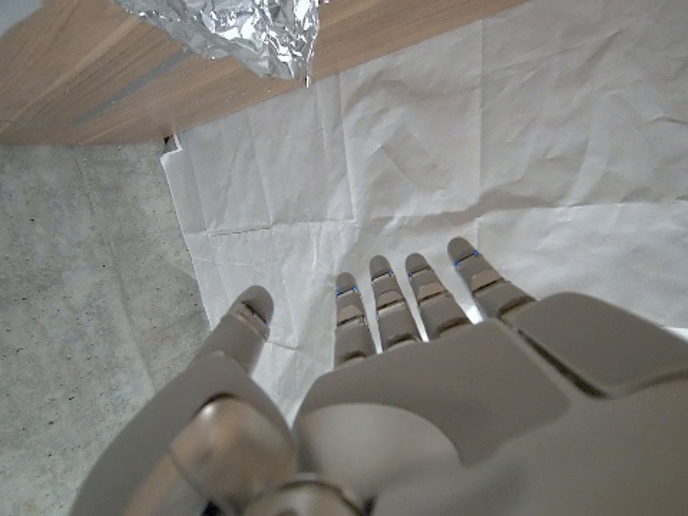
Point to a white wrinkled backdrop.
(584,171)

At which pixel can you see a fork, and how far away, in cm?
Not visible.

